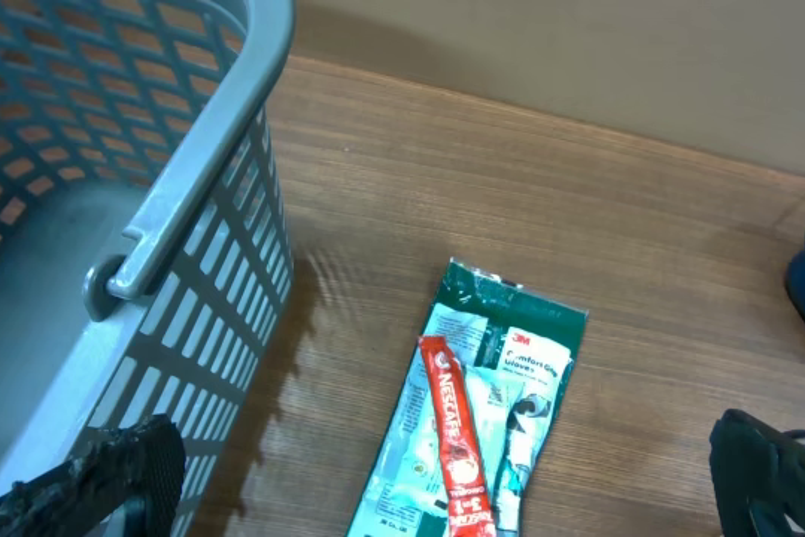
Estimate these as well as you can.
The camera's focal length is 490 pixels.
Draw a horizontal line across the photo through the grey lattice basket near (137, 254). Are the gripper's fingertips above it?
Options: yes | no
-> no
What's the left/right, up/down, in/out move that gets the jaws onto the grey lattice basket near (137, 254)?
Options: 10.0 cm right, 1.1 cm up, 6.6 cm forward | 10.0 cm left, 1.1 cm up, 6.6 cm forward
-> 10.0 cm left, 1.1 cm up, 6.6 cm forward
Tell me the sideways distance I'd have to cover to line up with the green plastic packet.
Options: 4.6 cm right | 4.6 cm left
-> 4.6 cm right
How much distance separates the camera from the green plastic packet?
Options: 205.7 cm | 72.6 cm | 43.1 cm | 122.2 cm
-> 43.1 cm
